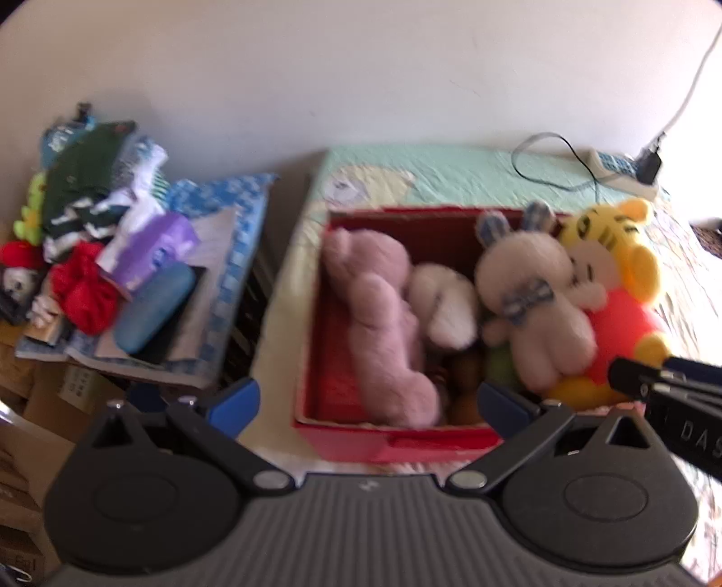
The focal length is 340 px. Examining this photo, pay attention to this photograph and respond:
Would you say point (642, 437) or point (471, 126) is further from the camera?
point (471, 126)

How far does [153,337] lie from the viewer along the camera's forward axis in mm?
375

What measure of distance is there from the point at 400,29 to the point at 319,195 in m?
0.32

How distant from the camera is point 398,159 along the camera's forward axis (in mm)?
568

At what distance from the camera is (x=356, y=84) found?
509 mm

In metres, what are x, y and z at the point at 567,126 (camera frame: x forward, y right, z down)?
(0.519, 0.388, -0.344)

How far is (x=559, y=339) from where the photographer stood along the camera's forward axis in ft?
0.68

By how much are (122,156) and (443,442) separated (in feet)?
2.04

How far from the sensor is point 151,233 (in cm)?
41.8

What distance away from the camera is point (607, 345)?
0.655ft

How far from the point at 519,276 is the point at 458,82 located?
1.489ft

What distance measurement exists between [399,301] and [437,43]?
0.48 metres

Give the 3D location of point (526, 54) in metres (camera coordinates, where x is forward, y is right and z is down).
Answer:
(0.421, 0.268, -0.426)

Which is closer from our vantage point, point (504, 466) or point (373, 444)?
point (504, 466)

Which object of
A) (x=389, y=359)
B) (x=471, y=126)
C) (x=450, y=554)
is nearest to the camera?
(x=450, y=554)

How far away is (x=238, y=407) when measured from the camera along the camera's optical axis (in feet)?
0.37

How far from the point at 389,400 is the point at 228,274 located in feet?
1.14

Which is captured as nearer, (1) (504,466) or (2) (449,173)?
(1) (504,466)

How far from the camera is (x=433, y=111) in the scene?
542 millimetres

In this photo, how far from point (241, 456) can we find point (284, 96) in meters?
0.64

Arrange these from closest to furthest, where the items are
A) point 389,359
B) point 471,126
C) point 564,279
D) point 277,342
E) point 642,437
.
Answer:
point 642,437
point 389,359
point 564,279
point 277,342
point 471,126

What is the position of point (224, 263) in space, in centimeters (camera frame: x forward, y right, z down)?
(45.4, -21.5, -5.3)

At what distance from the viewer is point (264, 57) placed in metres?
0.46
